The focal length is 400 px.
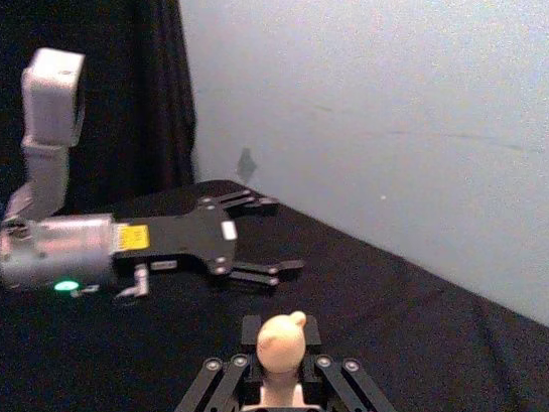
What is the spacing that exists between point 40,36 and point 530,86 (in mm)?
824

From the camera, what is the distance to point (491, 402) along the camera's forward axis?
33.1 centimetres

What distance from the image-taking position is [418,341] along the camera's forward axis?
39.7 cm

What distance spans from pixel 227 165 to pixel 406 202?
1.470 feet

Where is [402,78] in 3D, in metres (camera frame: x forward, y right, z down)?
(0.481, 0.154, -0.155)

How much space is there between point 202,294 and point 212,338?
80 mm

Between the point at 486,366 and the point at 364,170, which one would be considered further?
the point at 364,170

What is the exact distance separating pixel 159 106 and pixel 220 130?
0.513 feet

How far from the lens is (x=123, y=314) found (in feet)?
1.440

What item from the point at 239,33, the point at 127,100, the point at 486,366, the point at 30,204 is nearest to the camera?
the point at 30,204

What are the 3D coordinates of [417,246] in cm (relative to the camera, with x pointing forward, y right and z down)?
(52.7, 18.8, 5.3)

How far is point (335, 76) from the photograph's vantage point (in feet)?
1.844

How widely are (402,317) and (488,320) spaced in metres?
0.087

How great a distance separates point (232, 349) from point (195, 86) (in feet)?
2.142

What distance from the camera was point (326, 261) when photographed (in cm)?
54.1

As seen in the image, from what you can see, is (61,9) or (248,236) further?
(61,9)

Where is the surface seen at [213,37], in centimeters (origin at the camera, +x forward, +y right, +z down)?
(77.7, -12.2, -33.4)

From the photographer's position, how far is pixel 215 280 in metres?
0.305

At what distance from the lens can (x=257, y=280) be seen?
306mm

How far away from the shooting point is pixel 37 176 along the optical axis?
235mm

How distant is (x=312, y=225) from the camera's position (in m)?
0.644

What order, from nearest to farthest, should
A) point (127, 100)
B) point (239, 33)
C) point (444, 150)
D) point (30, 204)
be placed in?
point (30, 204), point (444, 150), point (239, 33), point (127, 100)
